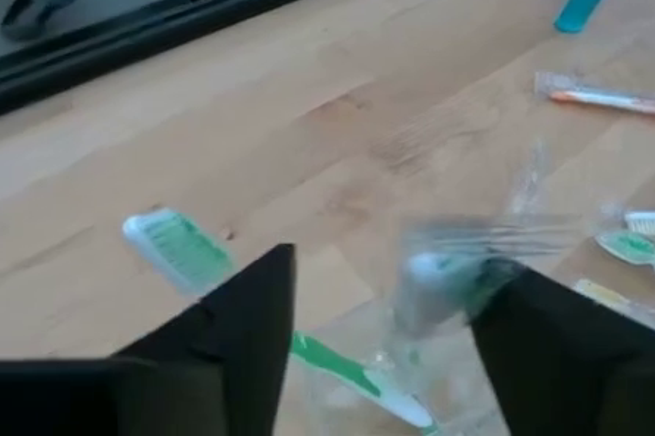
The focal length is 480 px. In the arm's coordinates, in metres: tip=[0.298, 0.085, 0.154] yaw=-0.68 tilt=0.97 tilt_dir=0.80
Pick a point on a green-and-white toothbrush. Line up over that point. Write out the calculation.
Green-and-white toothbrush: at (179, 250)
Where the gripper would land: (311, 400)
Gap right in the image ≈ -0.049 m
Gap up in the image ≈ 0.011 m
Image right, in the arm's axes = (cos(yaw), sin(yaw)) = (cos(-0.68), sin(-0.68)) = (0.778, -0.629)
Image up, in the arm's axes = (-sin(yaw), cos(yaw)) = (0.629, 0.778)
Move = gap right × image right + gap up × image up = -0.049 × (0.778, -0.629) + 0.011 × (0.629, 0.778) = (-0.031, 0.039) m
Goal = tip + move = (0.298, 0.085) + (-0.031, 0.039) = (0.267, 0.124) m
Distance to move = √((-0.031)² + 0.039²) = 0.050 m
Lined up before moving (within 0.02 m)? 0.050 ≥ 0.02, so no
